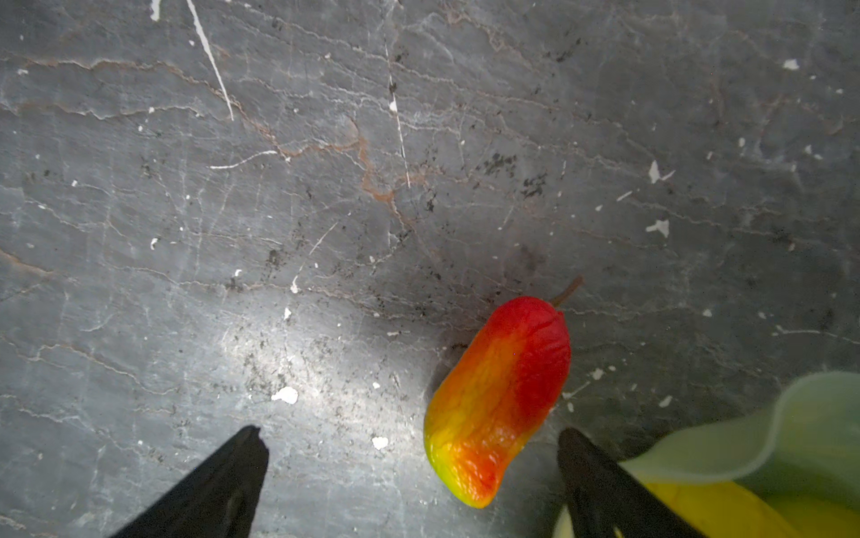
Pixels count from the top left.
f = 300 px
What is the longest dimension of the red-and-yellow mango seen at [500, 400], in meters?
0.098 meters
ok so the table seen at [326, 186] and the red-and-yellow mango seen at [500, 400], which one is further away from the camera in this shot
The table
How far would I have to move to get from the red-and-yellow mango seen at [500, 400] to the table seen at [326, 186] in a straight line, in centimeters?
11.6 centimeters
